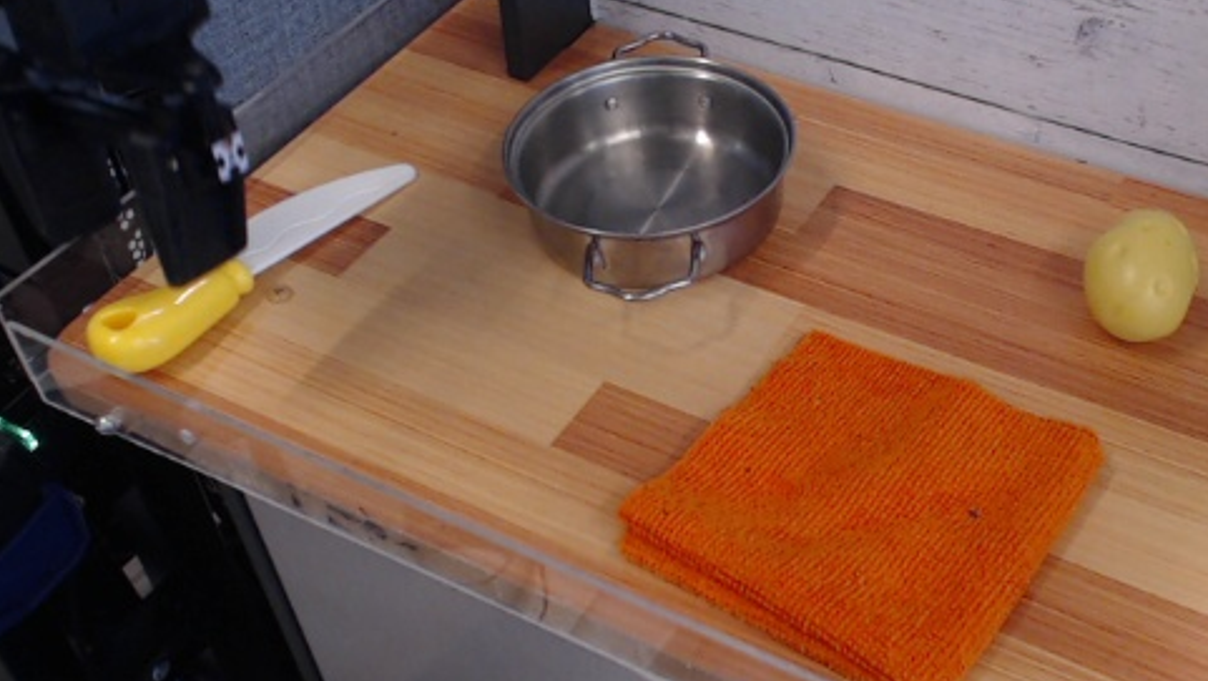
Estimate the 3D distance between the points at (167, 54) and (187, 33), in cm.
1.5
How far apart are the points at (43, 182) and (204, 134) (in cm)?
7.9
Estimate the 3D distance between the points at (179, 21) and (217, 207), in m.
0.053
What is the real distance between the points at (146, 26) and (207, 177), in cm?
4.5
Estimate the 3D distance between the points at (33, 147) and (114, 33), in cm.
5.7
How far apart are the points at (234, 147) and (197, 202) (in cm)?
2.8
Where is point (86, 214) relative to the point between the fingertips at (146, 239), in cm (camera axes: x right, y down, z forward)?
-2.3, -0.9, 1.1
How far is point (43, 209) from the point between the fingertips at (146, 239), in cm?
3.1
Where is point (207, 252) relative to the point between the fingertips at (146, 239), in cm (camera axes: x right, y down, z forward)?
2.5, 0.5, -1.8
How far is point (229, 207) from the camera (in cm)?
44.1
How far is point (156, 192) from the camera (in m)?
0.413
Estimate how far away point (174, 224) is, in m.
0.419
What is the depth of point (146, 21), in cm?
42.1
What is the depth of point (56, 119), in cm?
43.8
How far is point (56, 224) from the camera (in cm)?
46.0
